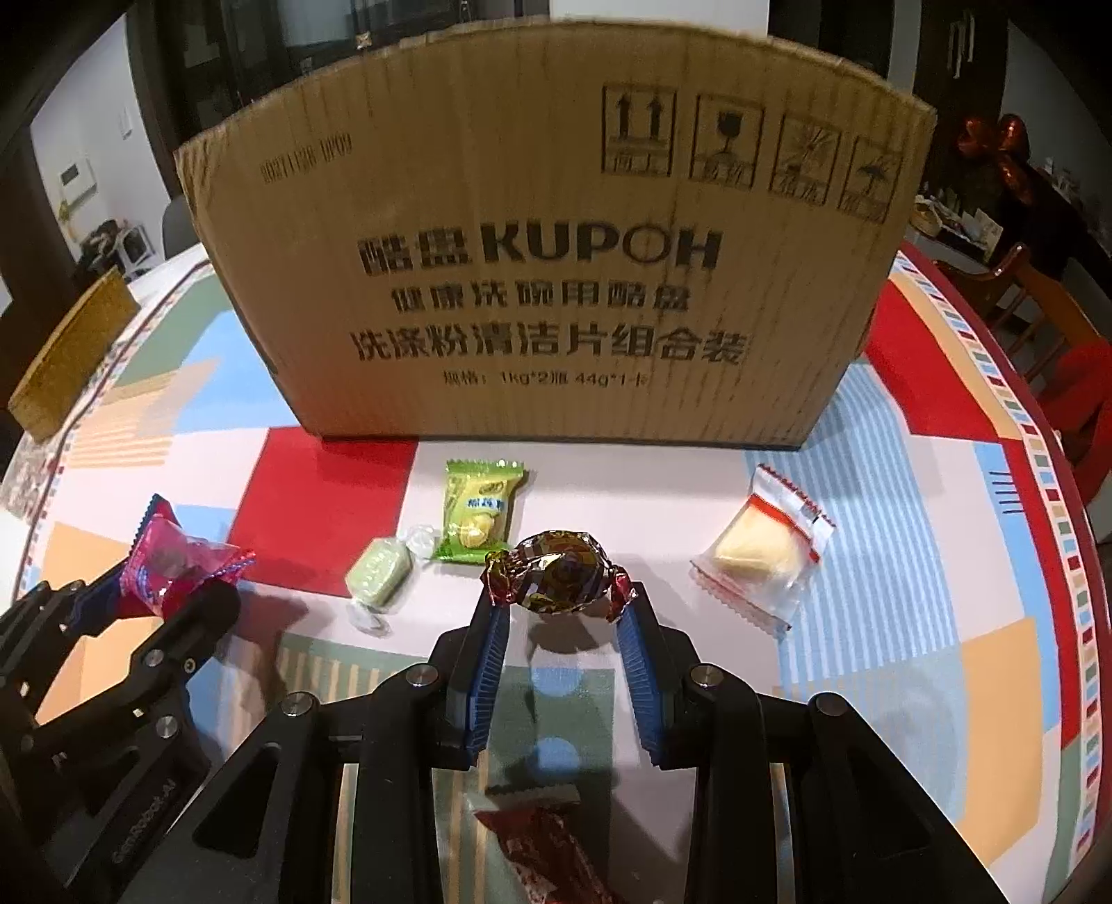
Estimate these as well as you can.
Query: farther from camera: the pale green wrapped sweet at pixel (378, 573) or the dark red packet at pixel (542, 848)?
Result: the pale green wrapped sweet
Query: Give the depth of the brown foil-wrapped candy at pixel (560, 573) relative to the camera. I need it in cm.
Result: ~10.9 centimetres
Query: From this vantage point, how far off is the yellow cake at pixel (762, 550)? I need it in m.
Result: ~0.139 metres
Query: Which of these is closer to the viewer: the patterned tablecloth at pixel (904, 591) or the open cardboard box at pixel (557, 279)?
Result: the open cardboard box
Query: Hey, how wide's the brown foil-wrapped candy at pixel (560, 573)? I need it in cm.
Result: ~2.3 centimetres
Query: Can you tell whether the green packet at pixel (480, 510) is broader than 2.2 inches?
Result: no
